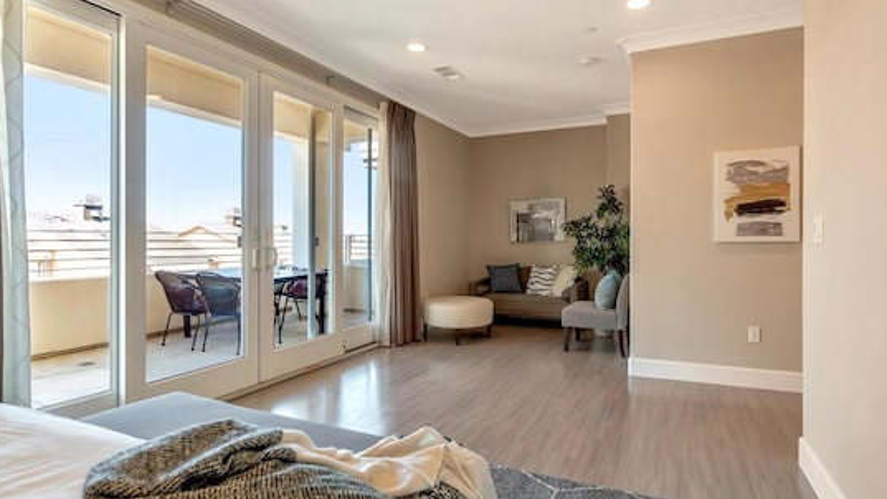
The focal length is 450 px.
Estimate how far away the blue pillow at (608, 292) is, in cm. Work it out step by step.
Endpoints: (612, 269), (602, 309)
Real size ≈ 41.0 cm
Apparent size = √((612 - 602)² + (309 - 269)²) = 41 px
Distance = focal length · real size / apparent size = 450 · 41.0 / 41 = 450.0 cm
